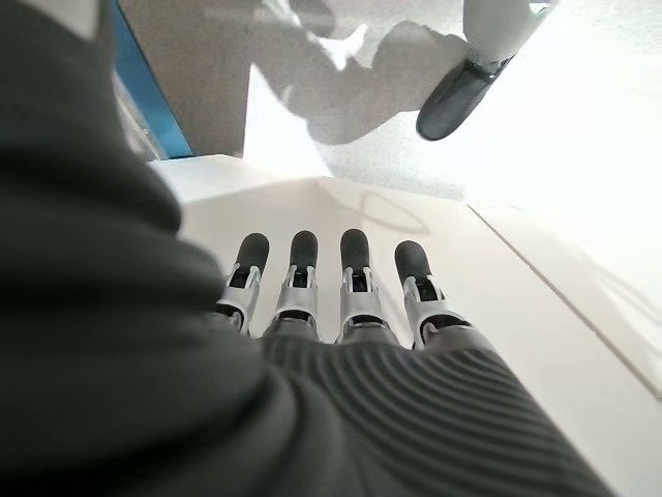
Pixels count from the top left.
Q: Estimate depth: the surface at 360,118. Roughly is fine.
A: 519 mm
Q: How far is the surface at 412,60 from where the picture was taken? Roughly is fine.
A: 461 mm
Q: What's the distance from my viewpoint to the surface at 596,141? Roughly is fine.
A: 437 mm
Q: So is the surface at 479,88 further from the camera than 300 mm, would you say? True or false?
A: true
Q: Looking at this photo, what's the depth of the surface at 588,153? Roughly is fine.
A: 446 mm
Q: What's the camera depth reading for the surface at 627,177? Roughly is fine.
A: 441 mm
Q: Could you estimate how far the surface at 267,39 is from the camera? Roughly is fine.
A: 510 mm
